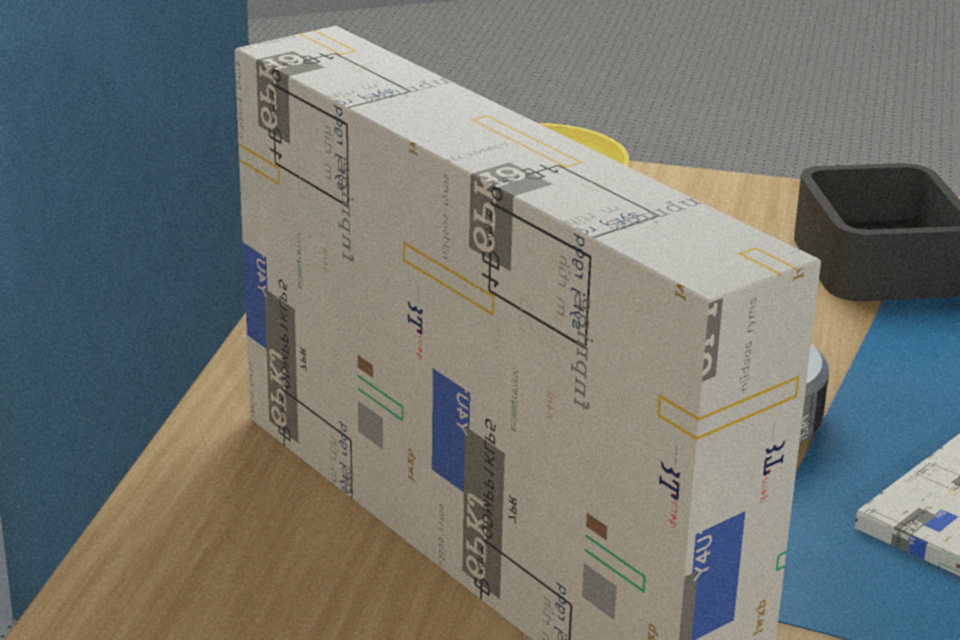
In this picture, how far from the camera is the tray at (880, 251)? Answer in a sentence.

The camera is 42.3 inches from the tray at (880, 251).

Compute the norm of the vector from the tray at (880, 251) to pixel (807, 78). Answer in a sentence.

I'd say 120.5 inches.

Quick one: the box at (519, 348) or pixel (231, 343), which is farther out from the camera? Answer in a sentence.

Pixel (231, 343) is further away.

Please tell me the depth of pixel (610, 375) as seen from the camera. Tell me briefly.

27.8 inches, roughly.

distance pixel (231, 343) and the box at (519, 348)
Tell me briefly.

Around 12.6 inches.

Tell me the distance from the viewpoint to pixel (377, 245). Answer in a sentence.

It's about 32.0 inches away.

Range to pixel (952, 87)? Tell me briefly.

Around 158.6 inches.

